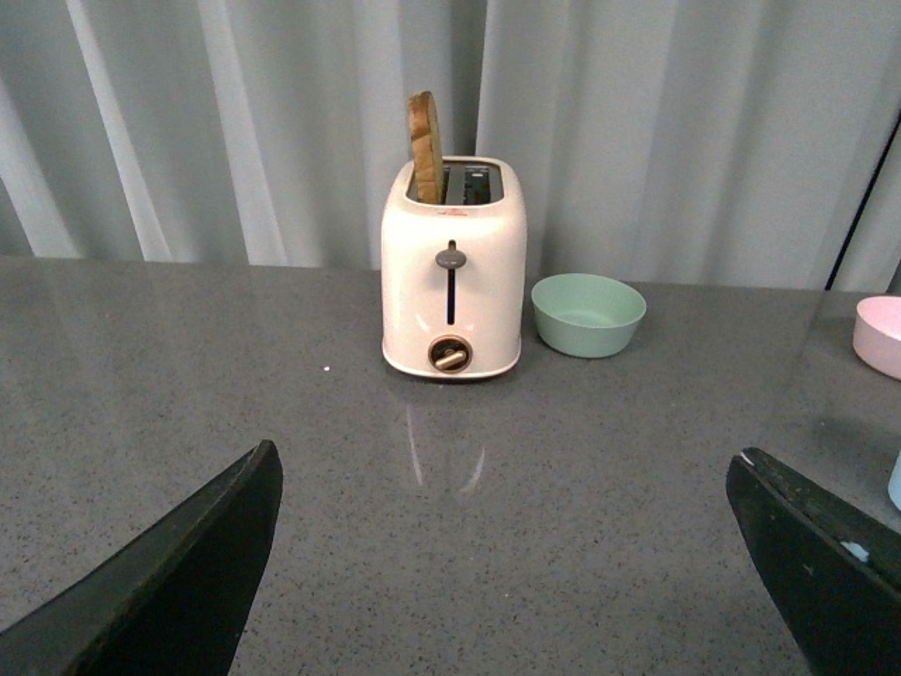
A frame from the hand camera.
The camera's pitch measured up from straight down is 60°.
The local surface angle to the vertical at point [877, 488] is 90°.
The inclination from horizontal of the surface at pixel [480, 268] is 89°.
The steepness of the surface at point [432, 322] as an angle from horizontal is 88°.
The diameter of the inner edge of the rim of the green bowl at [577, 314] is 117 mm.
